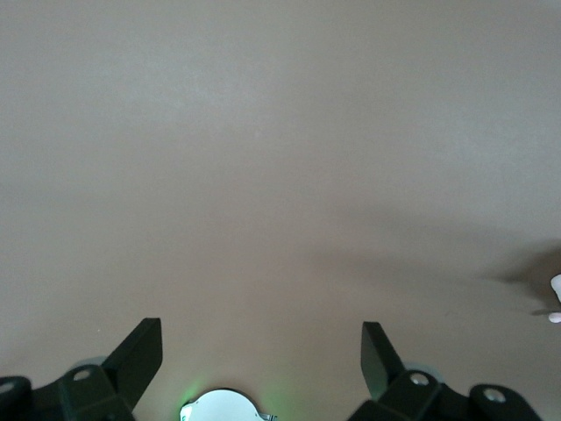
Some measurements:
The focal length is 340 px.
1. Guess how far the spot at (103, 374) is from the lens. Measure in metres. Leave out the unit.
0.112
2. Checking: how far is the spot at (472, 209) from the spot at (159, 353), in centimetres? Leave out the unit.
59.6
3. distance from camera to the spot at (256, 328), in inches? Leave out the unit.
26.0
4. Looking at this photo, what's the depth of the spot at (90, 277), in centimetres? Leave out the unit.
66.0
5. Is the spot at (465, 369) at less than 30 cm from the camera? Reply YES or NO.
NO.
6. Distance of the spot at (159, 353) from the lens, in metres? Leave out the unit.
0.150
